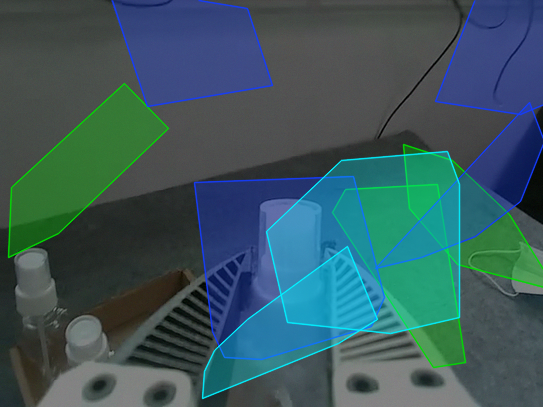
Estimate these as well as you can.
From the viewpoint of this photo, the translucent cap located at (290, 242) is 11.9 cm away.
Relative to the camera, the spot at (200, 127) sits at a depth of 48.4 cm.
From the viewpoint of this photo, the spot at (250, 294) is 12.3 cm away.
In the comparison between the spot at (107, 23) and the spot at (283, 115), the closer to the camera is the spot at (107, 23).
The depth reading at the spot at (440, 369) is 7.7 cm.
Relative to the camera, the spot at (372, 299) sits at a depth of 10.4 cm.
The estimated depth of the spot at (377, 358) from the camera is 8.5 cm.
